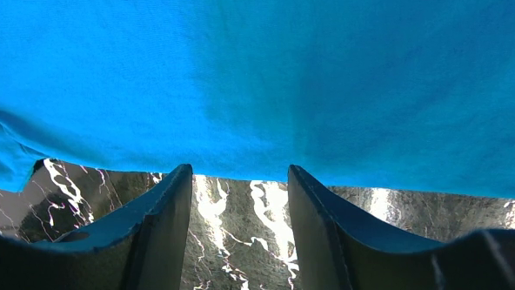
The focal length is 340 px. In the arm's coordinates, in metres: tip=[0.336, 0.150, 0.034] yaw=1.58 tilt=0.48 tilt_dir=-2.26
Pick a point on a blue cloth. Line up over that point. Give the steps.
Blue cloth: pixel (245, 46)
Spot straight below the gripper: (256, 144)
Error right in the image ≈ -0.005 m
Error up in the image ≈ 0.050 m
Image right, in the arm's axes = (cos(yaw), sin(yaw)) = (cos(1.58), sin(1.58)) = (-0.009, 1.000)
Image up, in the arm's axes = (-sin(yaw), cos(yaw)) = (-1.000, -0.009)
Move = error right · image right + error up · image up = -0.005 · (-0.009, 1.000) + 0.050 · (-1.000, -0.009) = (-0.050, -0.005) m
Target = tip + move = (0.336, 0.150) + (-0.050, -0.005) = (0.286, 0.145) m
Distance to move = √((-0.050)² + (-0.005)²) = 0.050 m
Lined up already (within 0.02 m)? 0.050 ≥ 0.02, so no
